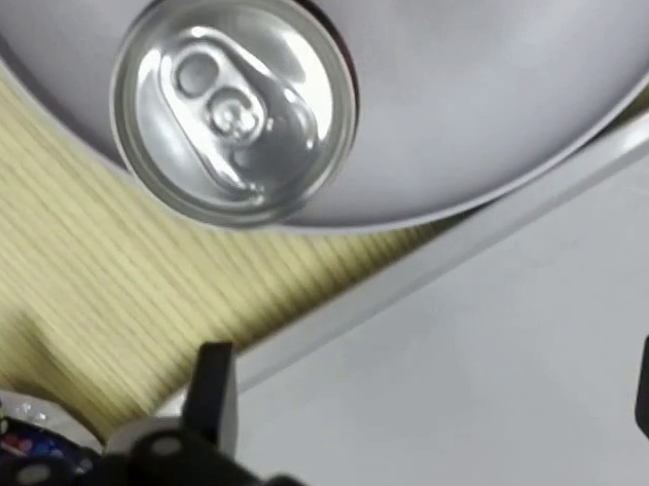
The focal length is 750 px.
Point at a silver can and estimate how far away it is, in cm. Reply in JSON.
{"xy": [232, 78], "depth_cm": 16.3}
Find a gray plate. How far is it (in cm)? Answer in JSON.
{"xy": [511, 22], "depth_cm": 25.6}
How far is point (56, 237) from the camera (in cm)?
28.7
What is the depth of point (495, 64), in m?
0.261
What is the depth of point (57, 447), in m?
0.294
